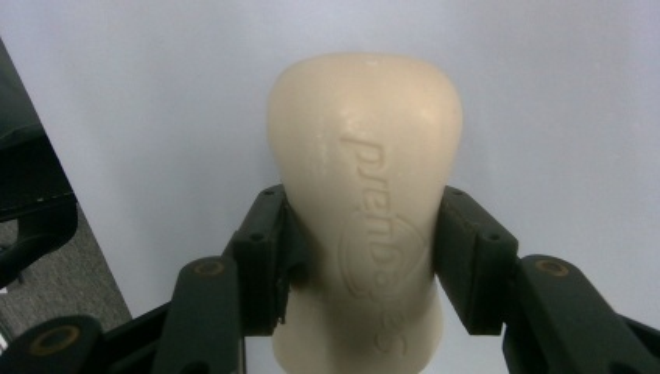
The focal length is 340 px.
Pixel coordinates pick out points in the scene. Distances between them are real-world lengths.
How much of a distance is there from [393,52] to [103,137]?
118 millimetres

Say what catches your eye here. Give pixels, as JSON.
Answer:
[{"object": "cream soap bar", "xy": [363, 195]}]

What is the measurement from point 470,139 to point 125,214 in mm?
148

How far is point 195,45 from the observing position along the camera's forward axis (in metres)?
0.125

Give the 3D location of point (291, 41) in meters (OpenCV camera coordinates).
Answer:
(-0.014, -0.054, 0.126)

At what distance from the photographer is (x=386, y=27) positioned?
0.125m

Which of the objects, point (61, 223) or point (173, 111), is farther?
point (61, 223)

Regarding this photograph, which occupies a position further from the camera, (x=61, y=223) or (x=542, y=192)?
(x=61, y=223)

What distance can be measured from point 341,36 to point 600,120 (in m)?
0.111

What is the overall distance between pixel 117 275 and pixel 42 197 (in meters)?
0.203

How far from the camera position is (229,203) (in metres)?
0.143

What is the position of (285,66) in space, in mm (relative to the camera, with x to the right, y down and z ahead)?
(-17, -46, 128)

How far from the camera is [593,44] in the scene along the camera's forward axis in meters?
0.130

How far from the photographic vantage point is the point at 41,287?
2.304 ft

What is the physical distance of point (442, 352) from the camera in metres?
0.168

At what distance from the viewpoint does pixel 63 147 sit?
0.134m

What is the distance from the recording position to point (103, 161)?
136mm

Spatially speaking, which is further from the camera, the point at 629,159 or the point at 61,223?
the point at 61,223
